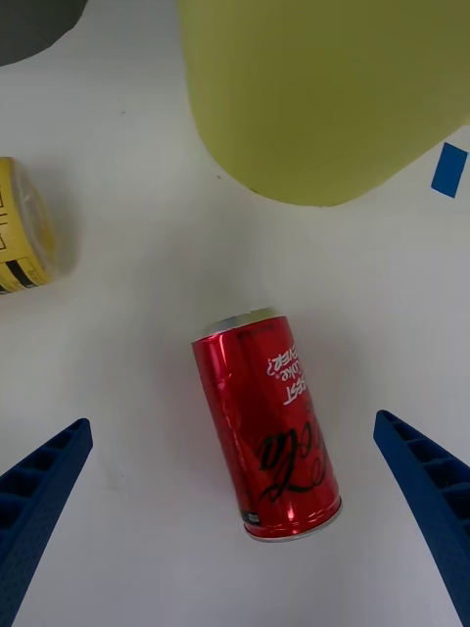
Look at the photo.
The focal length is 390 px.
> Which is closer: the short red can @ (266, 422), the surface at (422, 337)?
short red can @ (266, 422)
> How far into the scene is the surface at (321, 359), counting from the camera in cm? Digits only.
23.8
> Straight-line distance, the short red can @ (266, 422) to the surface at (422, 337) in cm? Digits only.
13.4
> distance the surface at (253, 321) and the surface at (133, 335)
Give it in cm. Digits only.
8.1
> In this picture, how far from the camera is the surface at (133, 335) in cm? Digits only.
22.5
> How far apart, point to point, are the surface at (69, 98) and the surface at (343, 197) in cm? Digits only.
18.4
> Would you say the surface at (68, 351) sits under 9 centimetres away from the camera?
Nope.
> i need the depth for the surface at (69, 98)
Give it in cm. Digits only.
24.0
